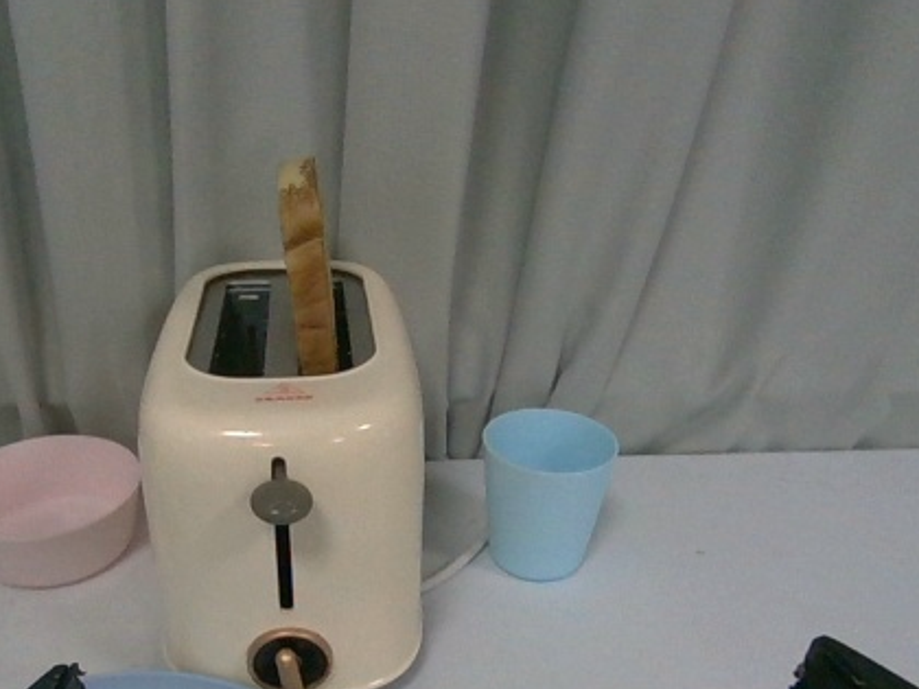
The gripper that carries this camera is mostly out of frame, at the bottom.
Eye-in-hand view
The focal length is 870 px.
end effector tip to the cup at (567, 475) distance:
39 cm
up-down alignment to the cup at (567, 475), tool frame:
down 17 cm
